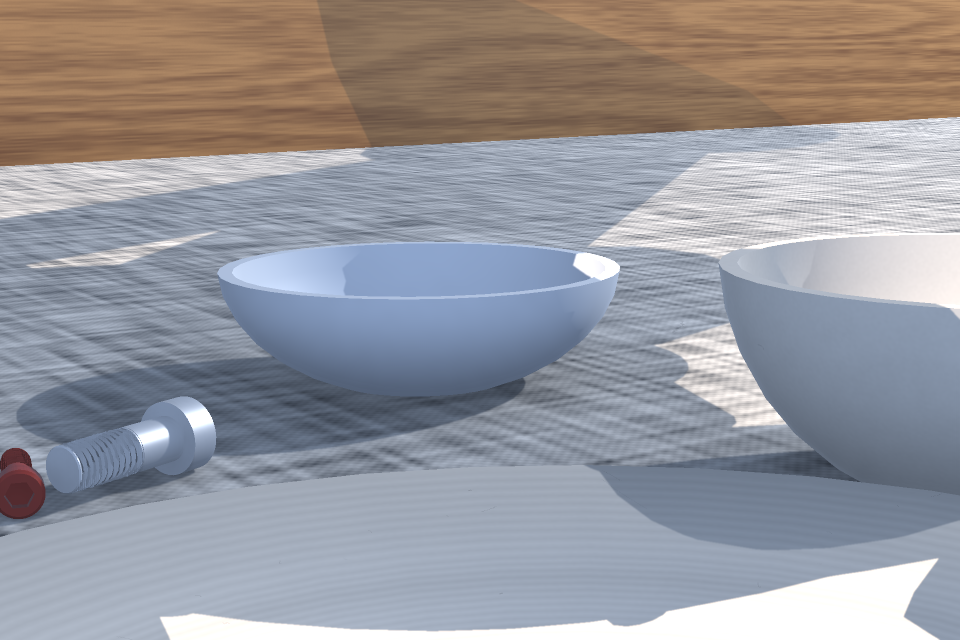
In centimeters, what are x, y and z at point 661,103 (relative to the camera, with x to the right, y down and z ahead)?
(12.5, -14.9, 115.3)

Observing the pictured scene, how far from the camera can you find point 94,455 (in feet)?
0.852

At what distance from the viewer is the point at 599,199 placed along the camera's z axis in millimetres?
714

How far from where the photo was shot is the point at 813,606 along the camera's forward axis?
191 mm

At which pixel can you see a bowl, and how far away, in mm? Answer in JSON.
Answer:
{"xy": [419, 328], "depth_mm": 311}

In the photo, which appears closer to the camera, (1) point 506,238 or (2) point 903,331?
(2) point 903,331

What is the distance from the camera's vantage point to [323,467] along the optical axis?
0.927 feet

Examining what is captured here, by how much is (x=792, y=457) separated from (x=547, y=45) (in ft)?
2.729

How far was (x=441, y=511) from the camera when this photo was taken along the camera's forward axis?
8.35 inches

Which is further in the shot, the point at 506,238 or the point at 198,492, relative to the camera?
the point at 506,238

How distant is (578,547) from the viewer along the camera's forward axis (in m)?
0.204

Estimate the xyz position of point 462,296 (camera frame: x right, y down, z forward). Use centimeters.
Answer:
(-0.3, -0.4, 31.2)

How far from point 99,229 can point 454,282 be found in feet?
0.889

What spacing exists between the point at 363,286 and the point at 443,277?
0.061ft

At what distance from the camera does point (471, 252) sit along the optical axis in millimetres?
387

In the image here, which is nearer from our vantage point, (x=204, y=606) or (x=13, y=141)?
(x=204, y=606)

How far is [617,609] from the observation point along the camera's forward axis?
194 mm

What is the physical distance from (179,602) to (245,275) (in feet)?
0.582
